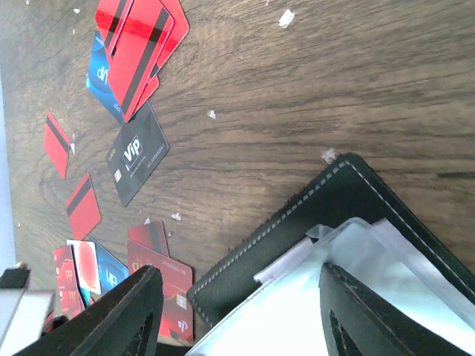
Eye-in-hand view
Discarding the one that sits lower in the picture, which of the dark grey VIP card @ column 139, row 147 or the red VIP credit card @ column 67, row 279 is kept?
The dark grey VIP card.
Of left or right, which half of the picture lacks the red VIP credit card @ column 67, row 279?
Right.
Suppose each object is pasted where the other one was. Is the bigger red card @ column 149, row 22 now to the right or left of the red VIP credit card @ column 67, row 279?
Left.
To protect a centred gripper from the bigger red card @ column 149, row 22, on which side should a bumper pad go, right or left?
Left.
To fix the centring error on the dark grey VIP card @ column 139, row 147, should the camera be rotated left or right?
Left.
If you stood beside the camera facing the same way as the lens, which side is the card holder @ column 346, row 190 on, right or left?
Right.
